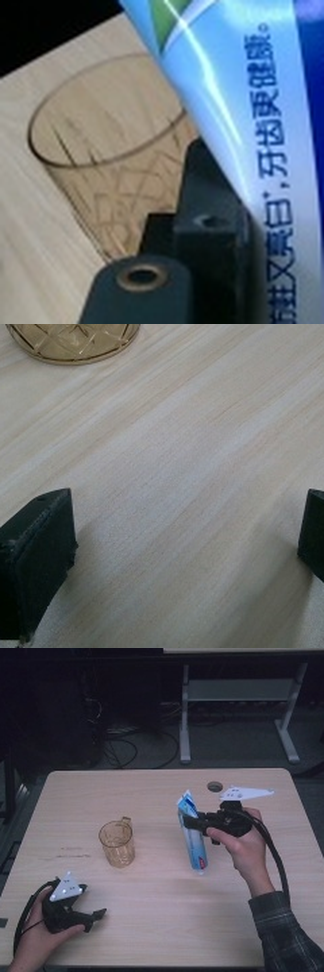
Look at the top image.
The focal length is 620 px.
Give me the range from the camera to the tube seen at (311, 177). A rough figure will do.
8 cm
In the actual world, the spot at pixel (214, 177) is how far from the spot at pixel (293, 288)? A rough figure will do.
2 cm
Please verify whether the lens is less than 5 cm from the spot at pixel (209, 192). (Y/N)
N
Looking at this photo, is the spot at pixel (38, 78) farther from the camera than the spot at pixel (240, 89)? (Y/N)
Y
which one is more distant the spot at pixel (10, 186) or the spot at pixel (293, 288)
The spot at pixel (10, 186)
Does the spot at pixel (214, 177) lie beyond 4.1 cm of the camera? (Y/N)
Y
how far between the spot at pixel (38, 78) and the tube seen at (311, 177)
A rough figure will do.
46 cm
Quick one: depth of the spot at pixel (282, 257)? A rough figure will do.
8 cm
